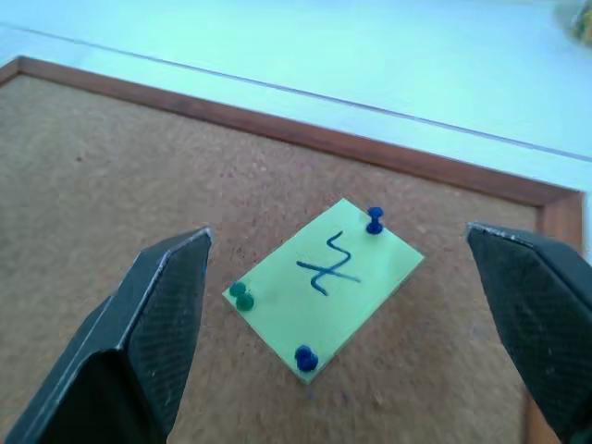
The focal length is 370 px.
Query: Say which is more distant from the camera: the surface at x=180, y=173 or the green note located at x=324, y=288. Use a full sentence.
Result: Of the surface at x=180, y=173 and the green note located at x=324, y=288, the camera is farther from the surface at x=180, y=173.
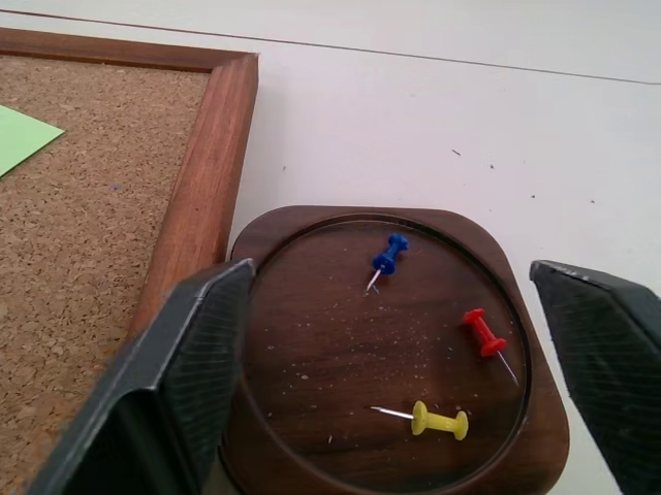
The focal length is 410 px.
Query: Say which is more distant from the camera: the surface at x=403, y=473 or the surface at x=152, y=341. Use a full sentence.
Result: Of the surface at x=403, y=473 and the surface at x=152, y=341, the camera is farther from the surface at x=403, y=473.
